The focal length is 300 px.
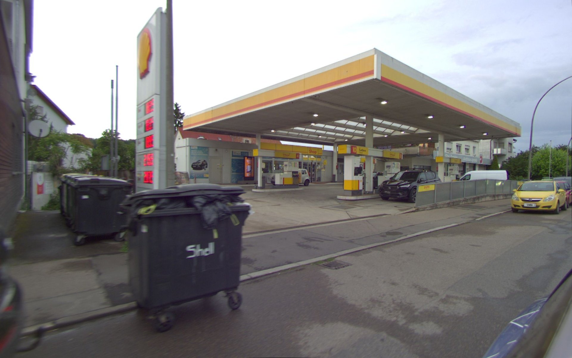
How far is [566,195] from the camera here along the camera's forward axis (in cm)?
1380

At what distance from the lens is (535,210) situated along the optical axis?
14.1 meters

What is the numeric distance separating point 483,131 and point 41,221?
30290 millimetres

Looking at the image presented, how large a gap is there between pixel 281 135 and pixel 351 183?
42.9ft

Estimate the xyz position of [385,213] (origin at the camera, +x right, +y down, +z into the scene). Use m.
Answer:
(4.20, 1.47, 12.08)

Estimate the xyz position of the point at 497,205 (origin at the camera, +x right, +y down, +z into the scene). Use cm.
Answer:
(1162, 155, 1597)

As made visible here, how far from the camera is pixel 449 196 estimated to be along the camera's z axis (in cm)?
1523

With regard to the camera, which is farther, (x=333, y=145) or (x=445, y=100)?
(x=333, y=145)

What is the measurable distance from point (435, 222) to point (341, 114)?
1017cm

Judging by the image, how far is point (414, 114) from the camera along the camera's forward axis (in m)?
18.4

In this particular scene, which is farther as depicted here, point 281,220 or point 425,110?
point 425,110

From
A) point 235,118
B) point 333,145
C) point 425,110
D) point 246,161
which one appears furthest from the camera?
point 333,145

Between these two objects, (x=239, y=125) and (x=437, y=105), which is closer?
(x=437, y=105)

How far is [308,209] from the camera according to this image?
1244 centimetres

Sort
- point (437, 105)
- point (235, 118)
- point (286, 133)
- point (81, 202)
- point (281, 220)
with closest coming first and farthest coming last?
point (81, 202)
point (281, 220)
point (437, 105)
point (235, 118)
point (286, 133)

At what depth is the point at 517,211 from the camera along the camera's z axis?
1373 cm

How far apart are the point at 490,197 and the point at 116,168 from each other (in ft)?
70.4

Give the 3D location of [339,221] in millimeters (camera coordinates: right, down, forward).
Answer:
(1882, 1457, 9746)

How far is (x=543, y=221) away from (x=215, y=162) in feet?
68.1

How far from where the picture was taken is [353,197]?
52.7 feet

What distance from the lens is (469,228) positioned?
9.22 m

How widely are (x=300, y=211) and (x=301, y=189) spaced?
34.5 ft

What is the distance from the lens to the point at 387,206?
44.7ft
